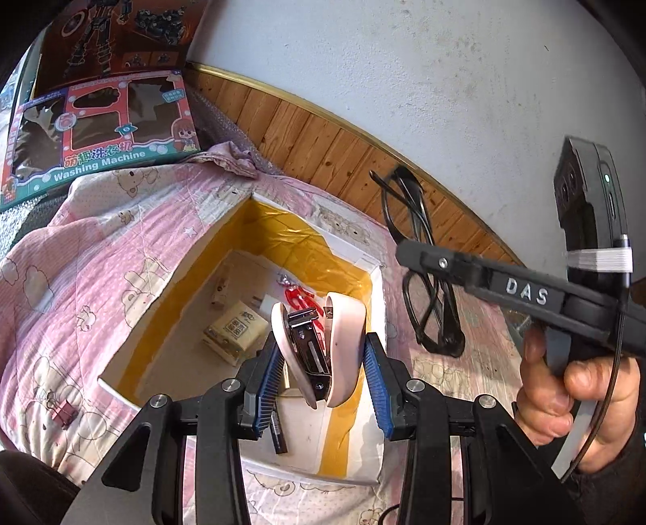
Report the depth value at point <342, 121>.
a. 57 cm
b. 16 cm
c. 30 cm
a
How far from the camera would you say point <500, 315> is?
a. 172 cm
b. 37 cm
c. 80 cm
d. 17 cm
c
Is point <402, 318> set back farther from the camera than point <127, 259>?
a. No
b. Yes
b
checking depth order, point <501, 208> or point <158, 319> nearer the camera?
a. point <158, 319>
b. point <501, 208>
a
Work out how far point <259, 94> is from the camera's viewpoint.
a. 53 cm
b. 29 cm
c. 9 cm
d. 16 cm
a
